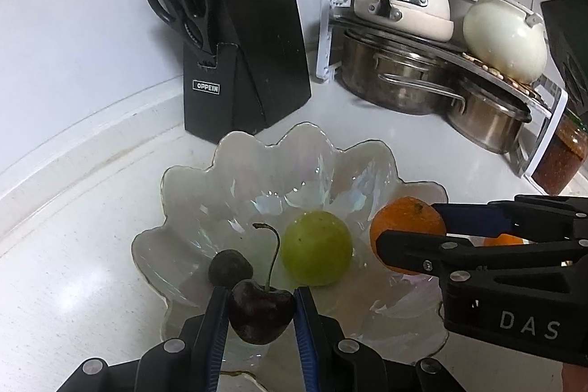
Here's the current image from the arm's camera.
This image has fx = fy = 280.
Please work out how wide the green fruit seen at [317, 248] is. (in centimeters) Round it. 5 centimeters
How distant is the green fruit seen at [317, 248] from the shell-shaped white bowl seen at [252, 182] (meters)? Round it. 0.08 meters
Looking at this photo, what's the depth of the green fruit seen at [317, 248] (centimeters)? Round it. 16 centimeters
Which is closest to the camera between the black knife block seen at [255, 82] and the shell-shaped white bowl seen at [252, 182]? The shell-shaped white bowl
